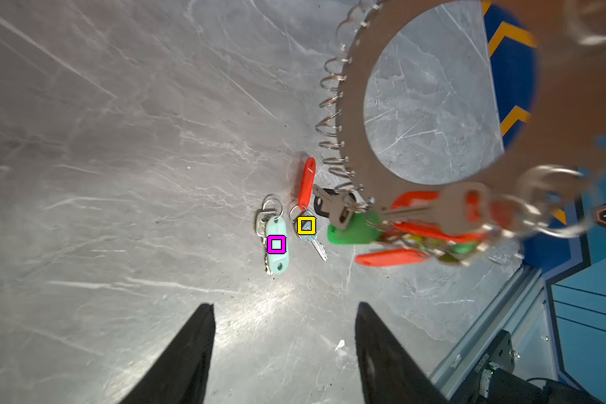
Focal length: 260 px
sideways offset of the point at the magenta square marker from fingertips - Left 0.2 inches.
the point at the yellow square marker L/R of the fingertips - Right.
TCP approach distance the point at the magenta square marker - 4.6 inches.
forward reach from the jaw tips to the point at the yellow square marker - 5.5 inches.
